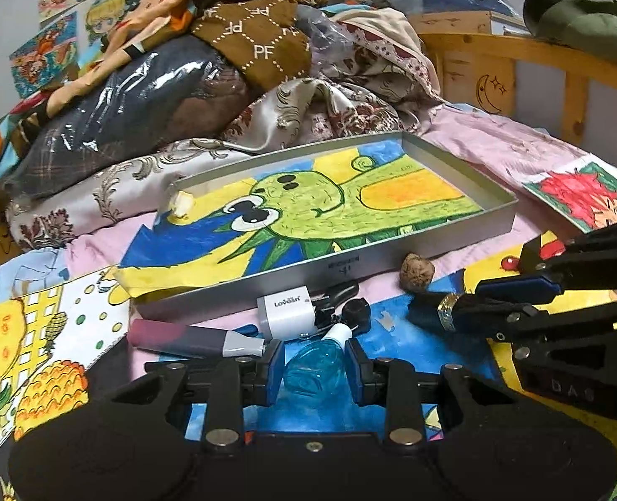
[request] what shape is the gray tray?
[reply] Rectangular with raised edges
[request] How far off is the silver tray at column 470, row 234 from whoever took this picture (centimetres)?
[reply] 25.7 cm
[request] Looking from the camera, how much further away is the blue drawing at column 395, row 343 than the little blue bottle at column 313, row 366 (centimetres)?
[reply] 5.8 cm
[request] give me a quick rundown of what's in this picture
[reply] A black gripper is closing around a small translucent blue bottle on a bed strewn with colorful drawings and small items, with a gray tray holding a painting of a green cartoon creature and a heap of blankets and bags behind it.
